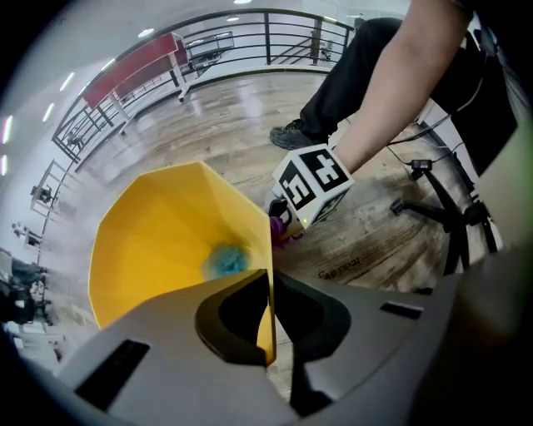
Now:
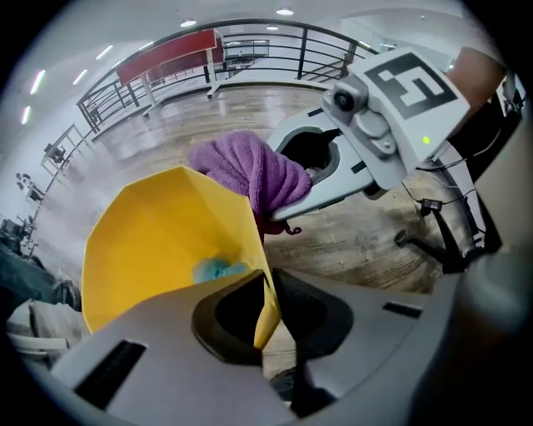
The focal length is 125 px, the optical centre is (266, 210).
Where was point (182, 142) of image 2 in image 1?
[163, 151]
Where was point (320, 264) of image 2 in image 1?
[320, 243]
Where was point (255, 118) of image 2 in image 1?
[230, 111]
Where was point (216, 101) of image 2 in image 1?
[188, 102]
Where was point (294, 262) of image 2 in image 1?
[294, 246]
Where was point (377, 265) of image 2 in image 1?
[378, 235]
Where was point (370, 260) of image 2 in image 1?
[370, 231]
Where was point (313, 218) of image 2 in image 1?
hidden
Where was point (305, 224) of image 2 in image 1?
hidden
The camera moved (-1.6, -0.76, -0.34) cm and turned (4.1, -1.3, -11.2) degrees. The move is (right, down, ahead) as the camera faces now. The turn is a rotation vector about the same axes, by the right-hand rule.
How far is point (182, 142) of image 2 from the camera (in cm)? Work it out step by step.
Same point in image 1: (163, 151)
Lens distortion: too large to triangulate
Estimated depth ≈ 62.6 cm
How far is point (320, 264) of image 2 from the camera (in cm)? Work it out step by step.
Same point in image 1: (320, 243)
Lens distortion: too large to triangulate
Estimated depth ≈ 34.0 cm
